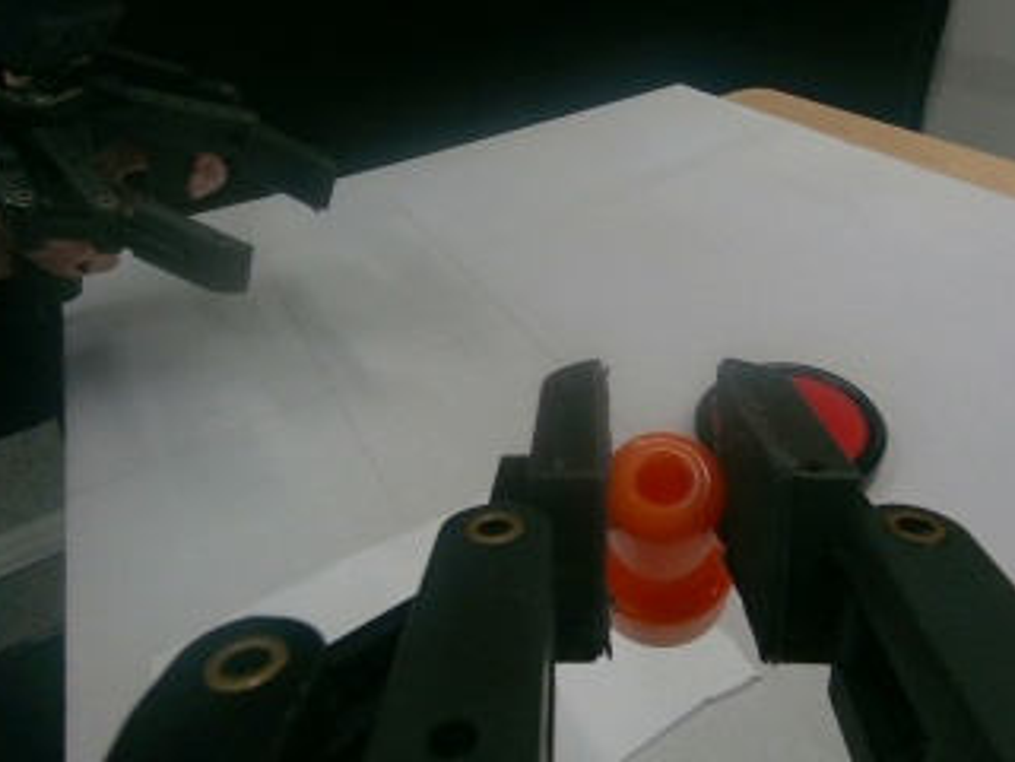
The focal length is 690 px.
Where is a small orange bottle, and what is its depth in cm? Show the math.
Position in the image: (670, 582)
Edge pixels: (670, 433), (670, 642)
Size in pixels = 642 - 433 = 209 px
Real size ~ 3.0 cm
Distance = focal length * real size / size in pixels = 690 * 3.0 / 209 = 9.9 cm
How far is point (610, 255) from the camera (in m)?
0.390
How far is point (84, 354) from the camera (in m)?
0.345
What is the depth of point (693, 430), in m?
0.276
